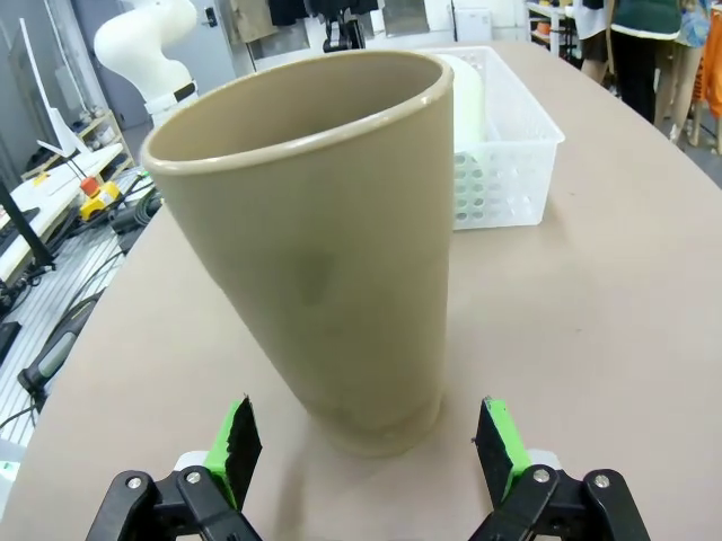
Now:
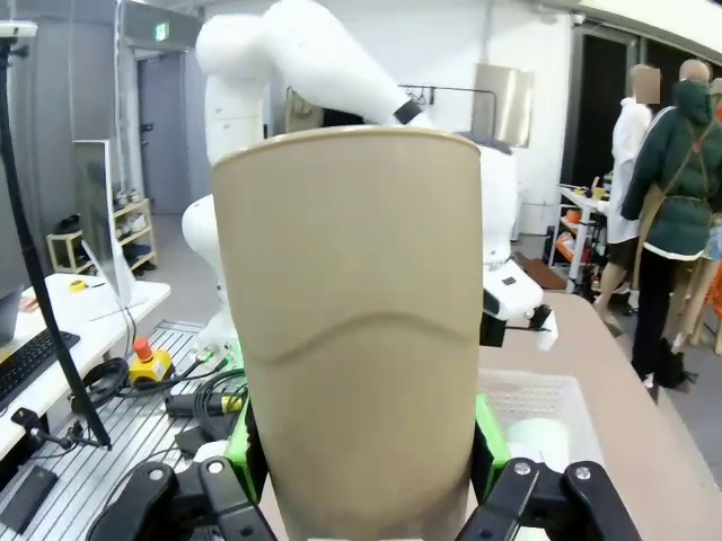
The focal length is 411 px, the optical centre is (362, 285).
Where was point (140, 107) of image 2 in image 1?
[84, 36]
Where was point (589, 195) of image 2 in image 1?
[556, 4]
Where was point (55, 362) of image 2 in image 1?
[17, 234]
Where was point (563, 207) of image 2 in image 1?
[532, 22]
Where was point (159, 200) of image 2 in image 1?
[126, 115]
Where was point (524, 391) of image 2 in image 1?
hidden
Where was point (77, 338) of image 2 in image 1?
[36, 210]
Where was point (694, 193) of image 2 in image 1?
out of view
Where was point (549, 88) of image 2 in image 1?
out of view
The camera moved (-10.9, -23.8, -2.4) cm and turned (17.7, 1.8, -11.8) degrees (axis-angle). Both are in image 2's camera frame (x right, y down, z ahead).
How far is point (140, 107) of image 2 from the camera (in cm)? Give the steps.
Match in image 1: (84, 36)
Lens distortion: too large to triangulate
Estimated depth ~ 377.3 cm
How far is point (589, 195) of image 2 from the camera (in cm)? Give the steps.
Match in image 1: (556, 4)
Lens distortion: too large to triangulate
Estimated depth ~ 273.1 cm
